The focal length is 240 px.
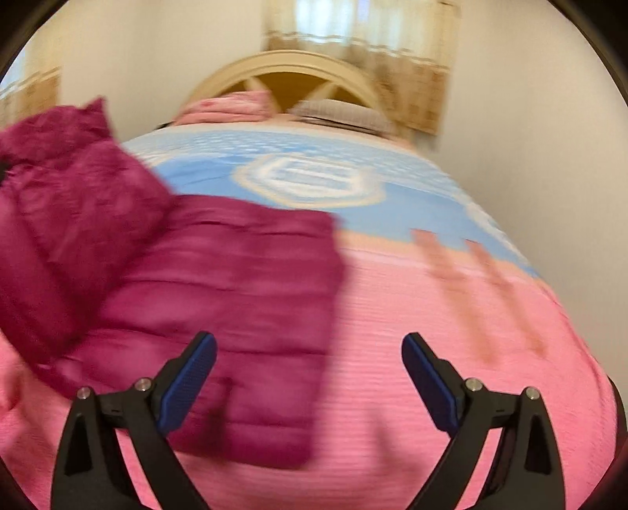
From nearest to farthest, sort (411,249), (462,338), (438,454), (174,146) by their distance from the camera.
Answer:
(438,454), (462,338), (411,249), (174,146)

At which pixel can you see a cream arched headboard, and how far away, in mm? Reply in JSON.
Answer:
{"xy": [290, 74], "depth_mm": 1307}

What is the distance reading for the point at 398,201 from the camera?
482 millimetres

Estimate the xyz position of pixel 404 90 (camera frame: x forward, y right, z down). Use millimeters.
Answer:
(1246, 688, -1250)

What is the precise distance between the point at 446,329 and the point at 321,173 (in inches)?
17.69

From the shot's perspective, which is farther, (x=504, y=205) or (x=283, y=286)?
(x=504, y=205)

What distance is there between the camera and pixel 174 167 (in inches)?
19.62

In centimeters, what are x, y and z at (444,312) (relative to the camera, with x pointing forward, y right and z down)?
(24.1, 15.8, 5.1)

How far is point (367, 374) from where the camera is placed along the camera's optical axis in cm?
17.7

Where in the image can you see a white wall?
[549, 157]

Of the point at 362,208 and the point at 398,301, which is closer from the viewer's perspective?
the point at 398,301

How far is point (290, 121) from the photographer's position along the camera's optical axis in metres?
1.286

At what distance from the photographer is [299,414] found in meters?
0.131

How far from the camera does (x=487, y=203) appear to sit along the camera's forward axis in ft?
4.533

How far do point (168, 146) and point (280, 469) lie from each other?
939 mm

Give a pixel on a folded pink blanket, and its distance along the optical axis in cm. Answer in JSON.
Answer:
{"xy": [231, 106], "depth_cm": 114.4}

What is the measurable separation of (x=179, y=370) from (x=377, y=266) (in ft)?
0.859

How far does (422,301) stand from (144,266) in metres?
0.297

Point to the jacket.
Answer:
(219,282)

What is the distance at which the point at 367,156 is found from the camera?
76.0cm

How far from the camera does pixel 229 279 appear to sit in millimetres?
206

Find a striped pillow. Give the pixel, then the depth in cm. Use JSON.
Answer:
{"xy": [341, 113], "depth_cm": 123.0}
